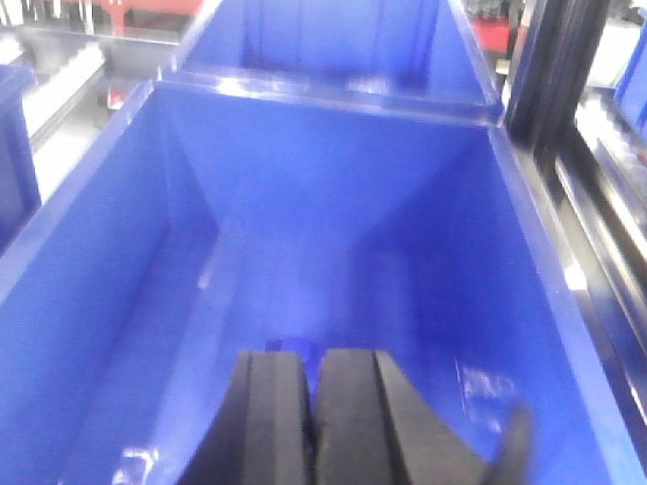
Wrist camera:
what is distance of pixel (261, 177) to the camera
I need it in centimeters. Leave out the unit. 60.6
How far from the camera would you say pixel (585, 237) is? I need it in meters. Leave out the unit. 0.743
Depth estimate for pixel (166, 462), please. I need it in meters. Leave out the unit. 0.429
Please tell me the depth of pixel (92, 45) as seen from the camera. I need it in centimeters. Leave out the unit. 104.0
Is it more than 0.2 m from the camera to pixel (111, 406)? yes
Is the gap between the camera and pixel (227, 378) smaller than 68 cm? yes
